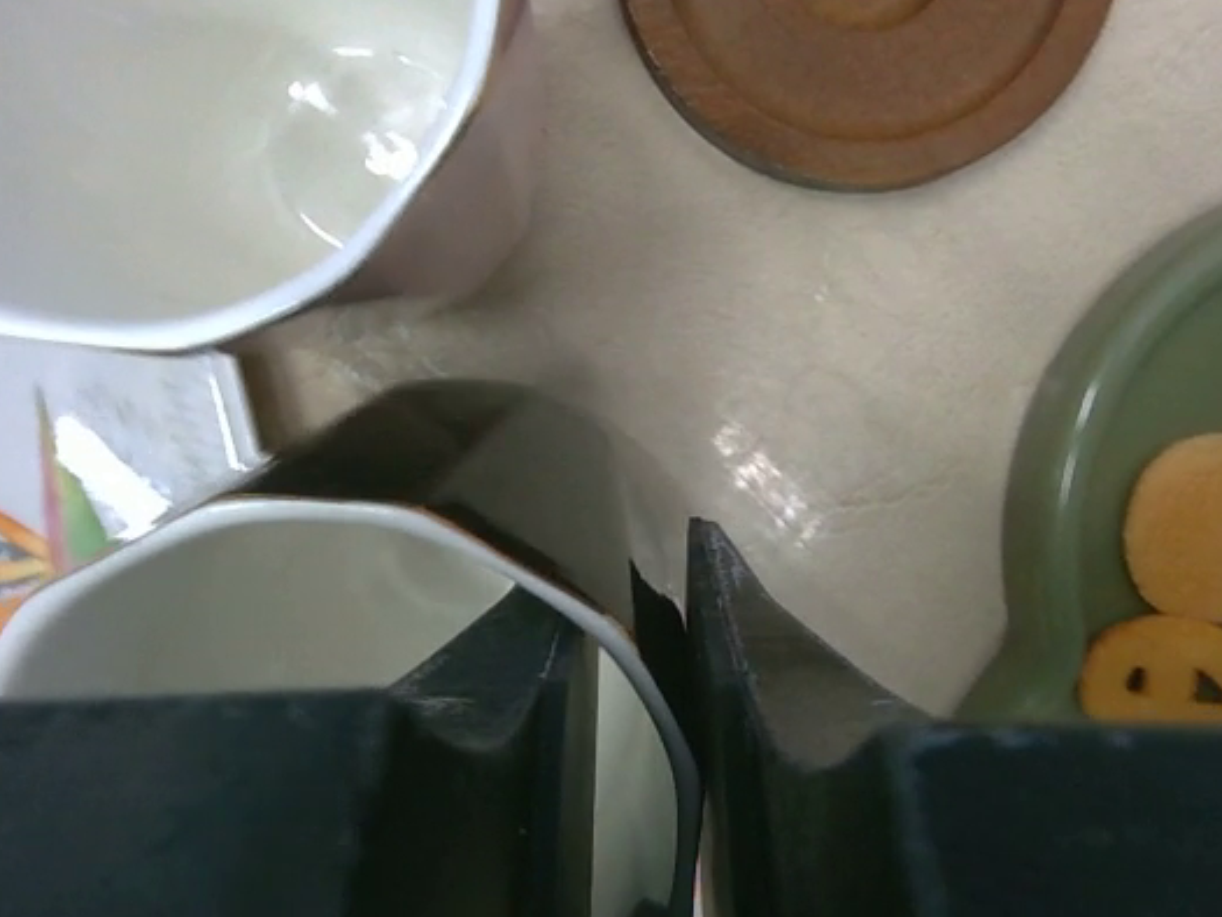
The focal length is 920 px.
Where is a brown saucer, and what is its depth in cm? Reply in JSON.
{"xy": [860, 22], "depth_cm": 19.8}
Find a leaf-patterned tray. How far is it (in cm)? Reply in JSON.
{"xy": [38, 457], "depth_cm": 20.3}
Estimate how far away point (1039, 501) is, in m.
0.204
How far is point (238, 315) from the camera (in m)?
0.097
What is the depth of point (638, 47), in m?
0.201
